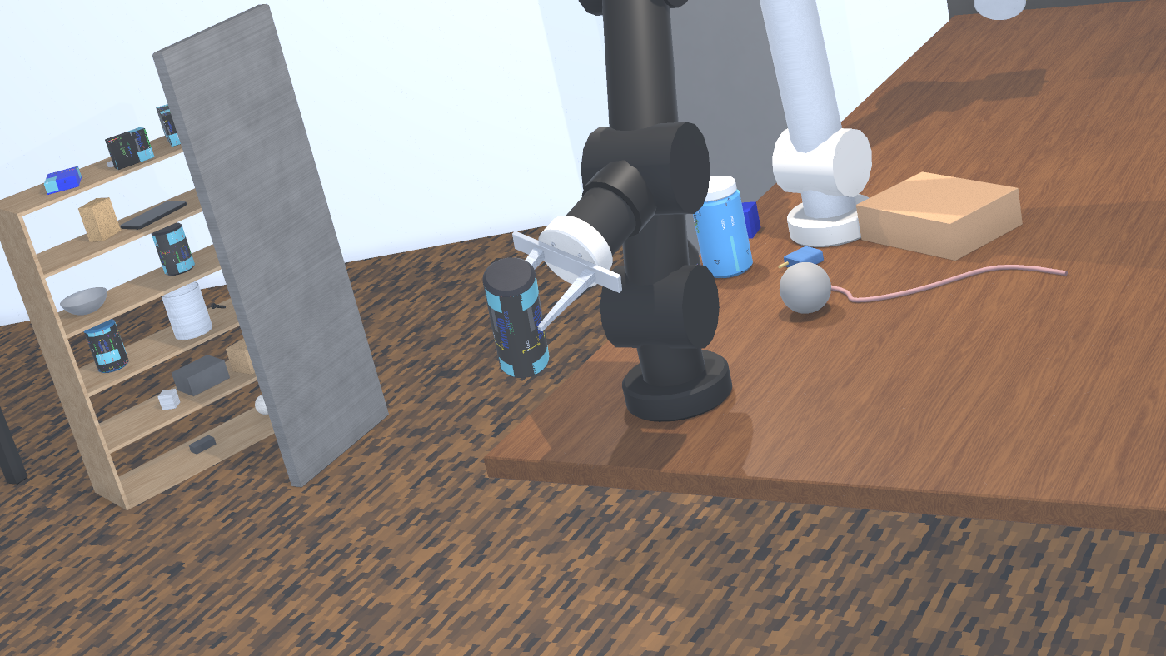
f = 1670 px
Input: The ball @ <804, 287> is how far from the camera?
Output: About 2.13 meters.
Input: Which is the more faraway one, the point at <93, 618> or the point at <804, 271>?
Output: The point at <93, 618>.
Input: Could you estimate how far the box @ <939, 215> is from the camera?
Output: 2.24 meters or so.
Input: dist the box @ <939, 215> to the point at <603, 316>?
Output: The distance is about 0.55 meters.
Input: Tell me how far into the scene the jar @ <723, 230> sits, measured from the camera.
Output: The camera is 2.31 meters from the jar @ <723, 230>.
